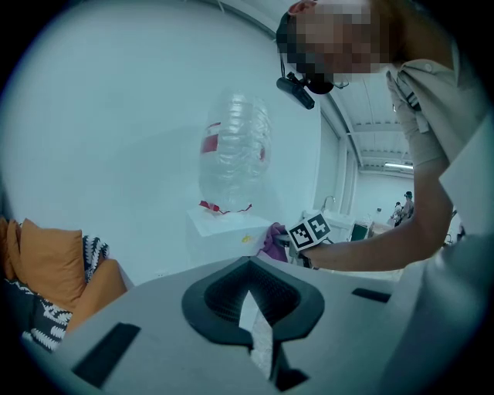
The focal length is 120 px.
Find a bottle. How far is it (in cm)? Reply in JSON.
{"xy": [235, 147], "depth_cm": 35.4}
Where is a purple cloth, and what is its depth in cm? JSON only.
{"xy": [275, 251], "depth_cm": 40.4}
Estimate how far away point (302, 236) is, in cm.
26.8
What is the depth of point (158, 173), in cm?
48.8
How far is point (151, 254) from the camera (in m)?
0.492
